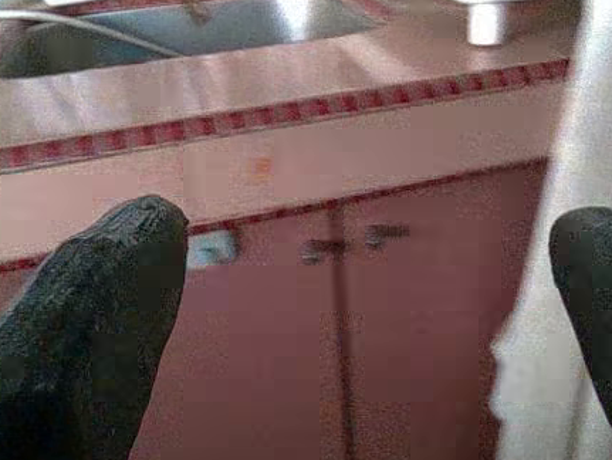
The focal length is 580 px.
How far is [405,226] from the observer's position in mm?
536

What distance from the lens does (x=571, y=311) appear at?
9.6 centimetres

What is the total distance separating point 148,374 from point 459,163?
1.289ft

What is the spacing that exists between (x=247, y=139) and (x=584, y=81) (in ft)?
0.851

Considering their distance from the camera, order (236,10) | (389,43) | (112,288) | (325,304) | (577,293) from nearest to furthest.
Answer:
(112,288) < (577,293) < (389,43) < (325,304) < (236,10)

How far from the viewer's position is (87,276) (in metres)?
0.070

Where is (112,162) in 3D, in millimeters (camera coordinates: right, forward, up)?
(-124, 366, 44)

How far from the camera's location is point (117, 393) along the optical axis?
74 millimetres

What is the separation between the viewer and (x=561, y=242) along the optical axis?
0.321ft

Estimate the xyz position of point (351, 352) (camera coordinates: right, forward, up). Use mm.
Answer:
(49, 623, -131)

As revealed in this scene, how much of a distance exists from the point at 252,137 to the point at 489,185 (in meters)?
0.250

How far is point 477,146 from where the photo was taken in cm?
43.9

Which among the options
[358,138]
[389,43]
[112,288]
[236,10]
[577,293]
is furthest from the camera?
[236,10]

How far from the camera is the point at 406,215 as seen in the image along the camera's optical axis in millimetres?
527

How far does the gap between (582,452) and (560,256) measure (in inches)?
24.43

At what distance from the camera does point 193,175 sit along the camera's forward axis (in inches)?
15.25

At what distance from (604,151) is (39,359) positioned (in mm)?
471

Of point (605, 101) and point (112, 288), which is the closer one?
point (112, 288)

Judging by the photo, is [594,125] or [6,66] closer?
[594,125]

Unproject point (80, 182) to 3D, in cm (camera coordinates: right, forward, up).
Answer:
(-14.6, 36.8, 3.1)

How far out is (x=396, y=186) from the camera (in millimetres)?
443

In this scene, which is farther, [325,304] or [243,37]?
[243,37]

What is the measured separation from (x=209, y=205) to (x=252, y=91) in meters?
0.093
